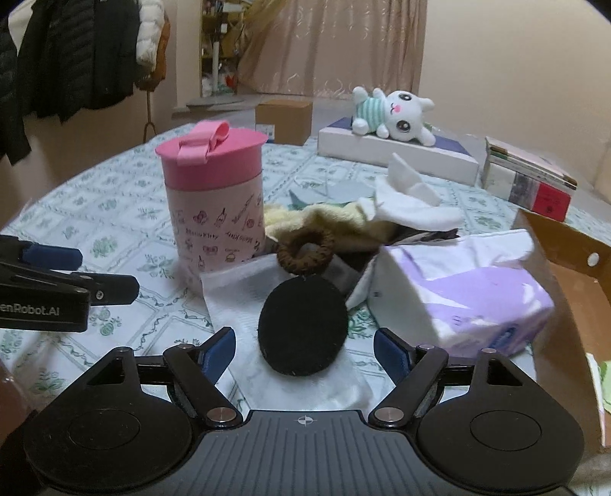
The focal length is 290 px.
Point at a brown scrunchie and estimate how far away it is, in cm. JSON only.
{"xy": [312, 262], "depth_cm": 23.8}
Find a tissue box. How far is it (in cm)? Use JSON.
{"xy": [467, 312], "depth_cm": 15.5}
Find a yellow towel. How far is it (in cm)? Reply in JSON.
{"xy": [355, 233], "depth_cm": 25.6}
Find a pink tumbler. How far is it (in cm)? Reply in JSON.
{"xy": [210, 166], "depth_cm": 18.2}
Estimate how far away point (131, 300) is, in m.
0.154
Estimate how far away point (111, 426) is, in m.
0.044
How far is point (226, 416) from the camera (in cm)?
5.6
